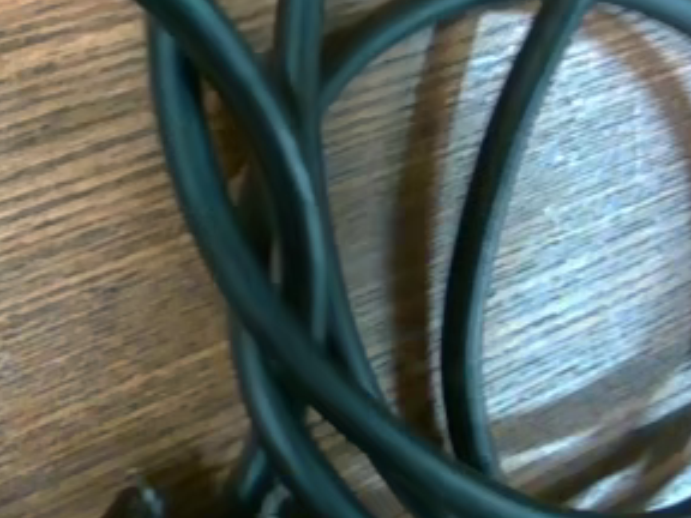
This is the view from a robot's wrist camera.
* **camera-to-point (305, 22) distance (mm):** 93
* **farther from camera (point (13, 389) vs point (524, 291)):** point (524, 291)
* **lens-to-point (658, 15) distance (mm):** 123
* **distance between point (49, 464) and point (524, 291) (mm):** 73
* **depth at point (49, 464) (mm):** 91
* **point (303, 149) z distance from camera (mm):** 90
